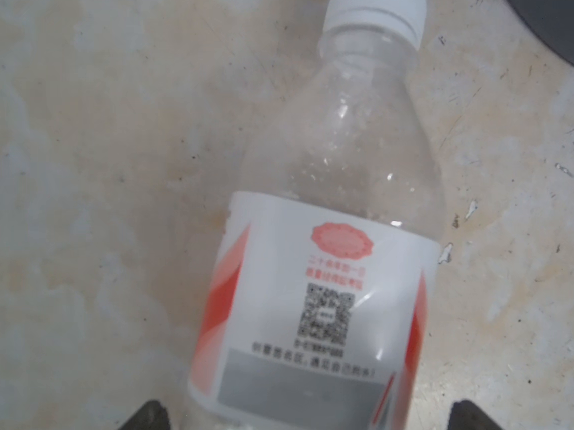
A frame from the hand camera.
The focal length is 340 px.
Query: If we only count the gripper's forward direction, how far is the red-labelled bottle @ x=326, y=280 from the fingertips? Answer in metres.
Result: 0.006 metres
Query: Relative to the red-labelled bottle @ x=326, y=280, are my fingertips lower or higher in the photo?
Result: lower
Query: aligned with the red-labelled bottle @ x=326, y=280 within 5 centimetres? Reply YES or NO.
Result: YES
